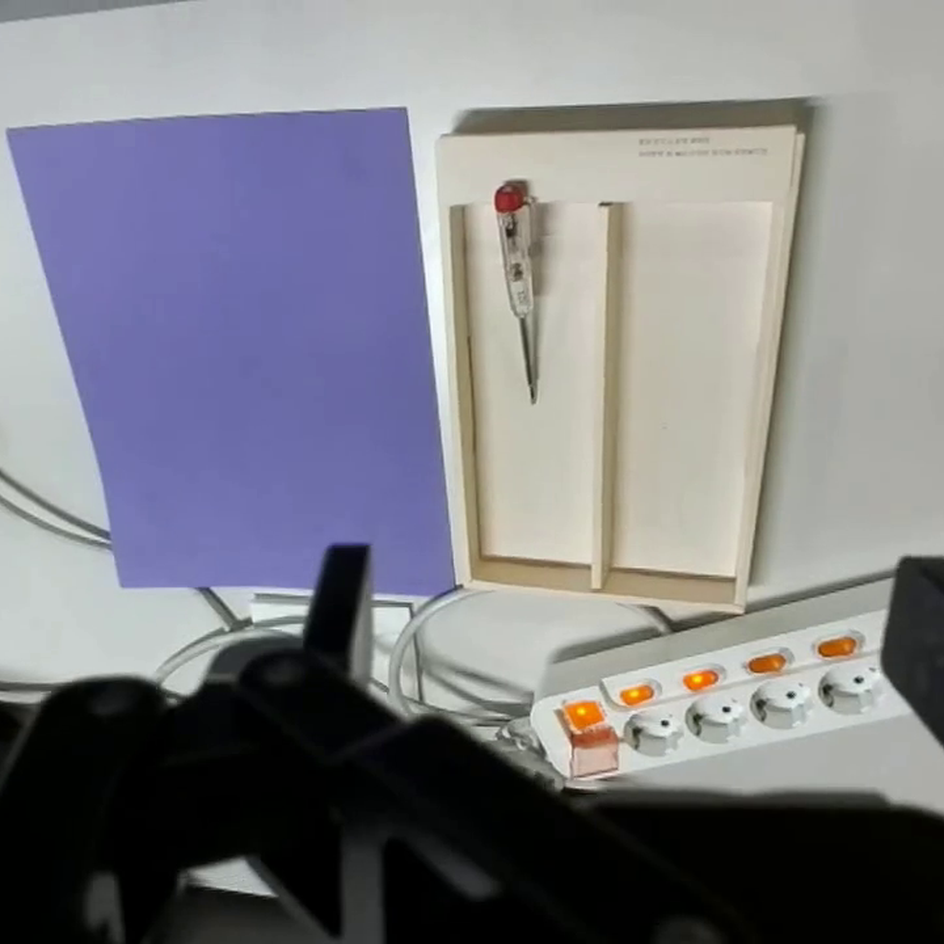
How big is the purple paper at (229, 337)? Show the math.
Real size ≈ 32.7 cm
Opposite edges: (207, 117), (254, 585)
Apparent size = √((254 − 207)² + (585 − 117)²) = 470 px
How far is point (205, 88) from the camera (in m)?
0.55
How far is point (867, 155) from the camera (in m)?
0.50
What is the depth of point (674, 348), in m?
0.57
